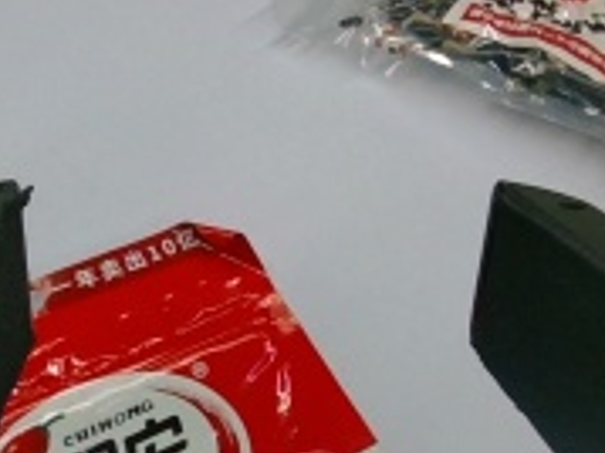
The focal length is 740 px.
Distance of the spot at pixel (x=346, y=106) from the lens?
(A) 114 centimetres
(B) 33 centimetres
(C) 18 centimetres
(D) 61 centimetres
B
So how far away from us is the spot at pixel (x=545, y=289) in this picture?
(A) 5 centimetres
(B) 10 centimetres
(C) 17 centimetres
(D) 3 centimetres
B
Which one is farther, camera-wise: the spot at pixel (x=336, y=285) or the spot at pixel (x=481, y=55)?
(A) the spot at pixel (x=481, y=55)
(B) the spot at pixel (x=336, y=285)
A
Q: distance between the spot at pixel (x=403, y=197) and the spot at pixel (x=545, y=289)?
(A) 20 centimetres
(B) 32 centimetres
A
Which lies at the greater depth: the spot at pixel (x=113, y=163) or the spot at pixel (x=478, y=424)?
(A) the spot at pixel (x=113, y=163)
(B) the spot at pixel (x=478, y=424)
A
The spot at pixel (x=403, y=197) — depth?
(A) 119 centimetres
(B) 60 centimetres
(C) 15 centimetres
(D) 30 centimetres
D
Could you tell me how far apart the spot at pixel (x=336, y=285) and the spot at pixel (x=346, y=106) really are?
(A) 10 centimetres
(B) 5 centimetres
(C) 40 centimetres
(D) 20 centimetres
A
